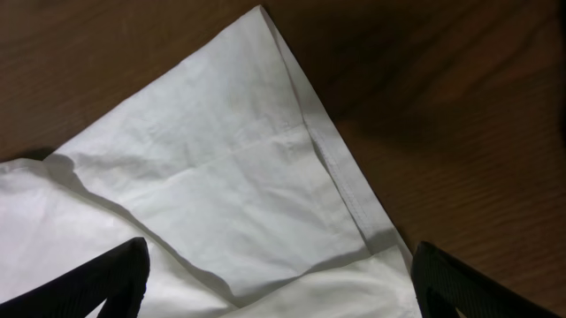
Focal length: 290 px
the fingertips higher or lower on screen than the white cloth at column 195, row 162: lower
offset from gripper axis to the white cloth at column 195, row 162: left by 7.4 centimeters and down by 3.6 centimeters
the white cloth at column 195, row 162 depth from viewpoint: 24.7 centimeters
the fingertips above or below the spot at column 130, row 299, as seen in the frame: above
